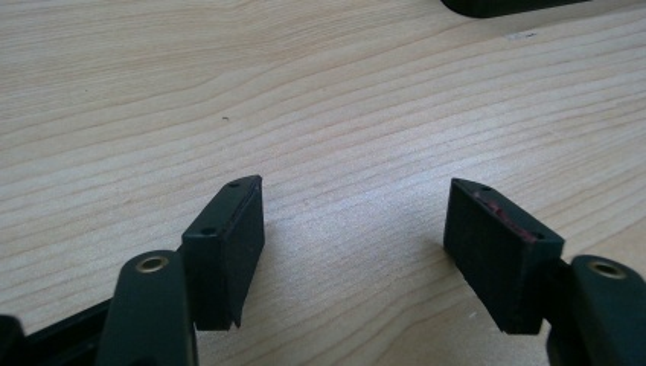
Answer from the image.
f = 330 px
**Question:** So how far away from us is the surface at x=508, y=25 in this picture, in mm? Leave out the unit.
**Answer:** 170

**Question:** From this vantage point, how far off is the surface at x=271, y=127, in mm? Leave out the unit.
**Answer:** 133

**Question:** For my depth test, please say which of the surface at x=552, y=272 and the surface at x=32, y=264 is the farther object.
**Answer:** surface at x=32, y=264

